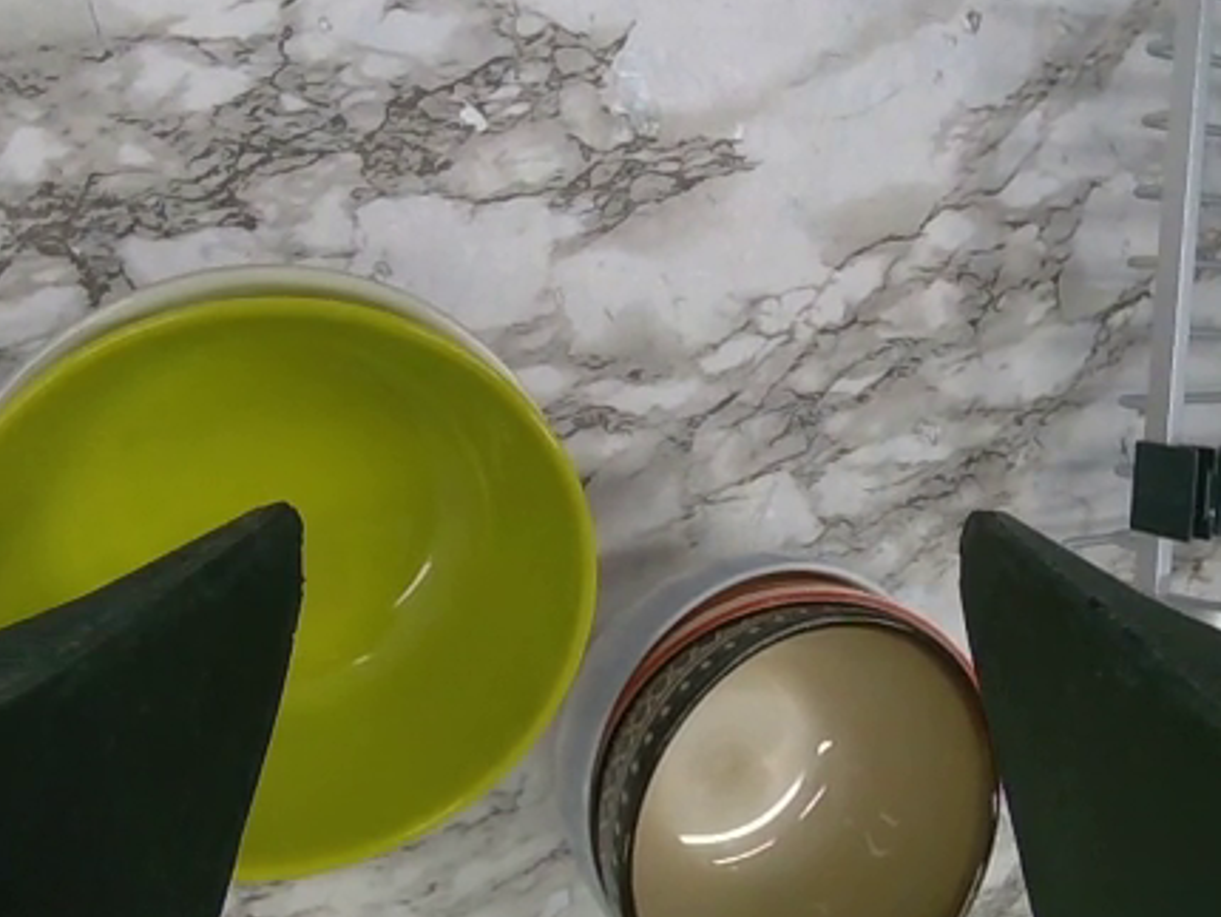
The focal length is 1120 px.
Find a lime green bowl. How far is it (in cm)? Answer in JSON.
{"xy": [433, 486], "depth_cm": 24.0}
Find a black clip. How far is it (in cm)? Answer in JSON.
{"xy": [1191, 492], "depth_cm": 34.7}
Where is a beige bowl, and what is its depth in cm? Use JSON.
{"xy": [799, 784], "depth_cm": 33.4}
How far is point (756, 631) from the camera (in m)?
0.272
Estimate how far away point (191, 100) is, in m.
0.283
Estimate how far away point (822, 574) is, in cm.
30.7
